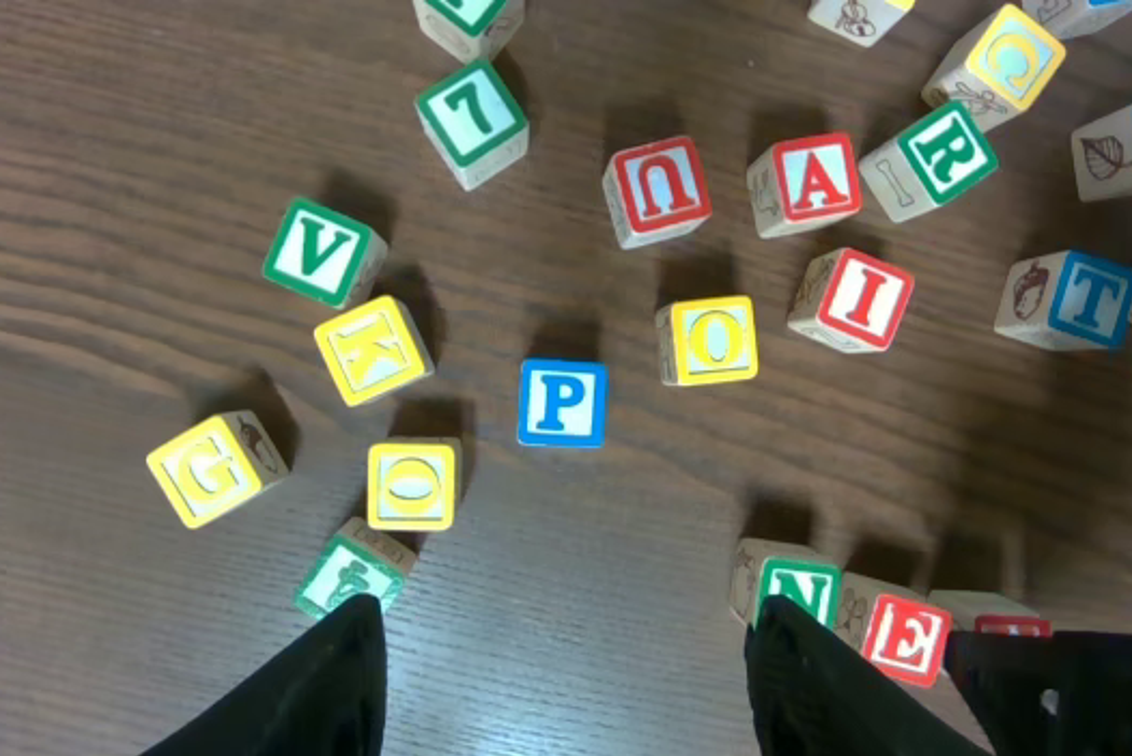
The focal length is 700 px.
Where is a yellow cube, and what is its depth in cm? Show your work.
Location: (216, 464)
Edges: (194, 426), (240, 504)
Apparent span = √((240 - 194)² + (504 - 426)²) = 91 px
True span ≈ 3.1 cm
Distance from the camera = focal length × true span / apparent span = 700 × 3.1 / 91 = 23.8 cm
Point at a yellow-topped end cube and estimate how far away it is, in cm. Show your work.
Location: (412, 470)
Edges: (369, 485), (459, 485)
Apparent span = 459 - 369 = 90 px
True span ≈ 3.1 cm
Distance from the camera = focal length × true span / apparent span = 700 × 3.1 / 90 = 24.1 cm
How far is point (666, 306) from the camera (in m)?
0.26
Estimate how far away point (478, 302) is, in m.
0.27
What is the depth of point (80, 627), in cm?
26.6
